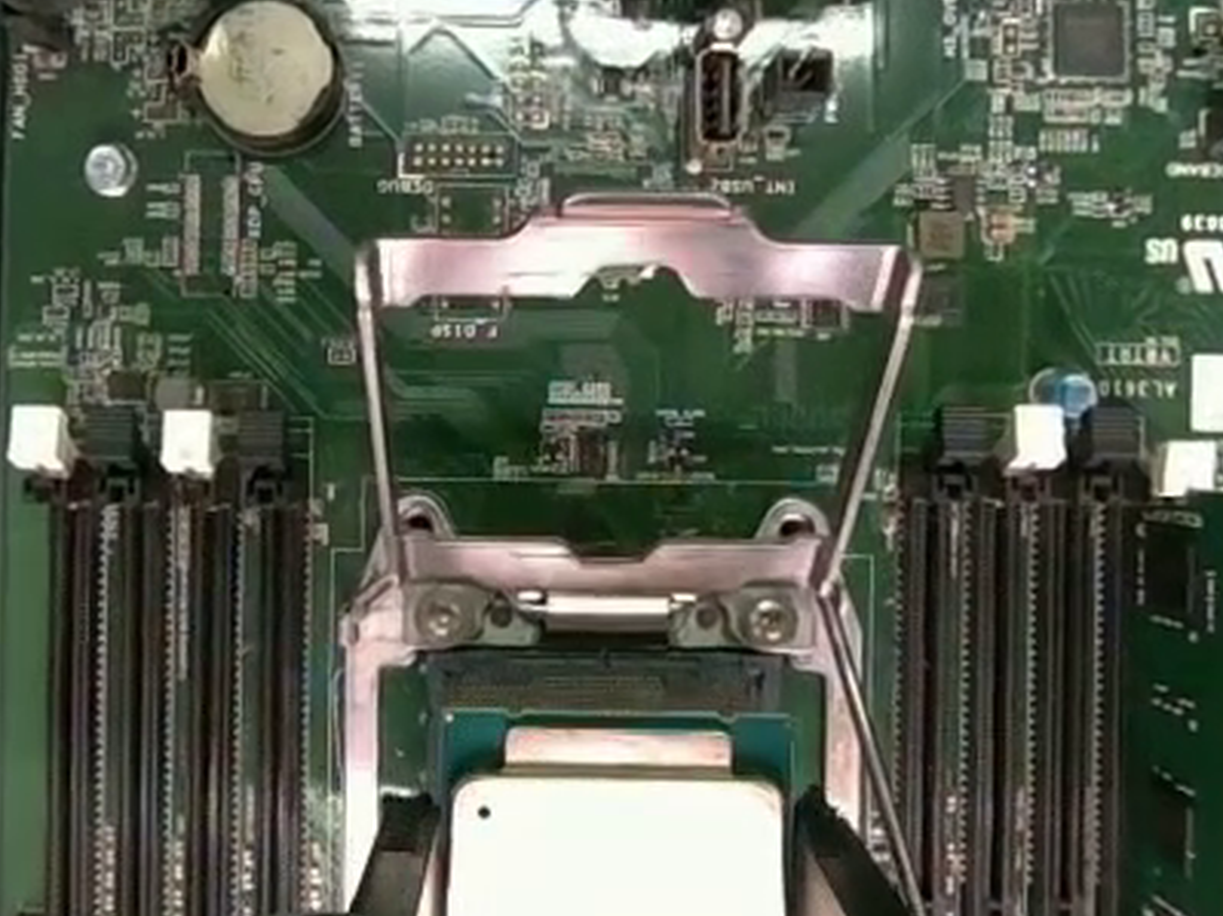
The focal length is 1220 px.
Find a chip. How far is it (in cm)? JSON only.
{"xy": [1086, 29], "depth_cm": 18.2}
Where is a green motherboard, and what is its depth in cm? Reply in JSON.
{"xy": [1181, 583], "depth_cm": 16.1}
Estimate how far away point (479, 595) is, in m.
0.173
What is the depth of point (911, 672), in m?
0.178
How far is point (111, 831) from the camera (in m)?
0.177
